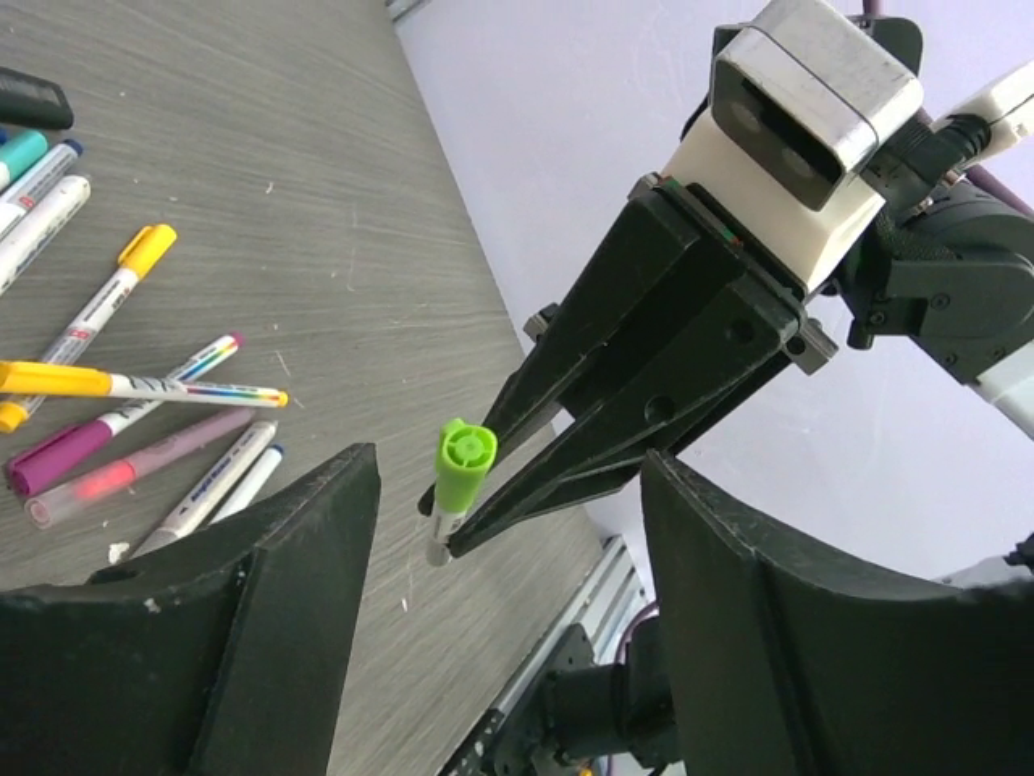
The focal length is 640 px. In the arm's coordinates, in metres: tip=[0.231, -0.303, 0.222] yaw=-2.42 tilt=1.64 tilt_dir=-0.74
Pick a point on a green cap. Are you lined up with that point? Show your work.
Green cap: at (469, 445)
Where the gripper would land if it went straight down: (459, 482)
Error right in the picture ≈ -0.013 m
Error up in the picture ≈ -0.004 m
Picture right, in the arm's axes = (cos(yaw), sin(yaw)) = (cos(-2.42), sin(-2.42)) = (-0.751, -0.661)
Picture up, in the arm's axes = (-sin(yaw), cos(yaw)) = (0.661, -0.751)
Move = error right * picture right + error up * picture up = -0.013 * (-0.751, -0.661) + (-0.004) * (0.661, -0.751) = (0.007, 0.012) m
New position = tip + move = (0.231, -0.303) + (0.007, 0.012) = (0.238, -0.291) m
Length of the move = sqrt(0.007^2 + 0.012^2) = 0.014 m
Lined up (within 0.02 m)? 0.014 < 0.02, so yes
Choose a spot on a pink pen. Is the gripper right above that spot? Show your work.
Pink pen: at (52, 508)
Where the gripper would land if it went straight down: (459, 482)
Error right in the picture ≈ -0.024 m
Error up in the picture ≈ 0.047 m, ignoring height (the point only appears below the landing spot because of the viewpoint)
Picture right, in the arm's axes = (cos(yaw), sin(yaw)) = (cos(-2.42), sin(-2.42)) = (-0.751, -0.661)
Picture up, in the arm's axes = (-sin(yaw), cos(yaw)) = (0.661, -0.751)
Move = error right * picture right + error up * picture up = -0.024 * (-0.751, -0.661) + 0.047 * (0.661, -0.751) = (0.049, -0.019) m
New position = tip + move = (0.231, -0.303) + (0.049, -0.019) = (0.280, -0.322) m
Length of the move = sqrt(0.049^2 + (-0.019)^2) = 0.053 m
Lined up (within 0.02 m)? 0.053 >= 0.02, so no
